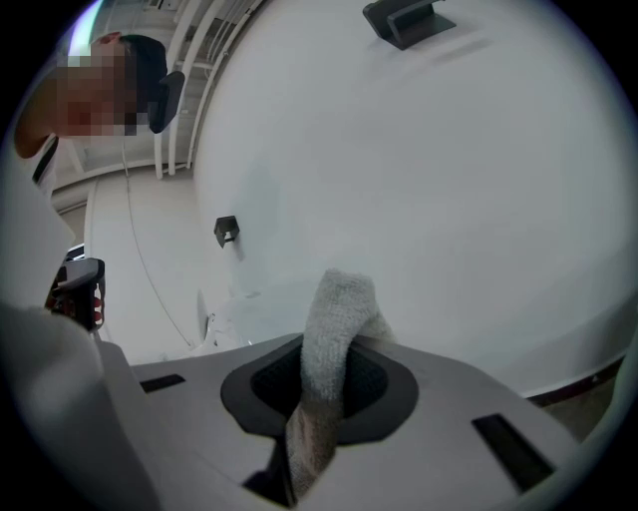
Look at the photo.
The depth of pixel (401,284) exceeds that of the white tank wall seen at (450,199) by 4.0 inches.
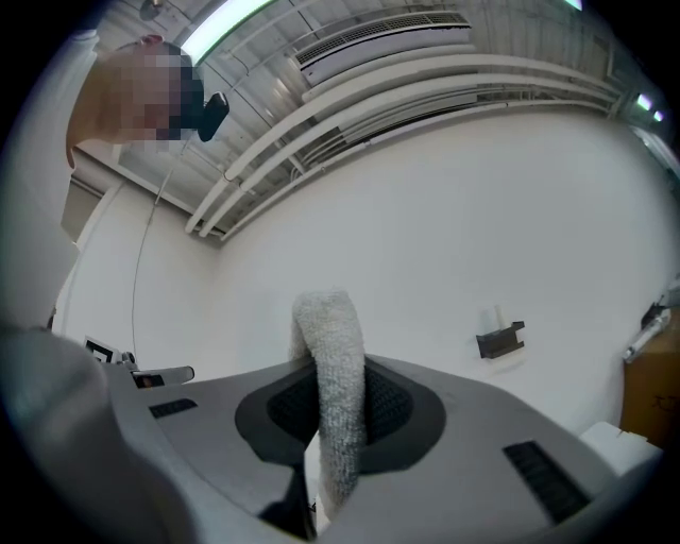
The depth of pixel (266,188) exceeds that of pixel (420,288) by 43.9 inches.
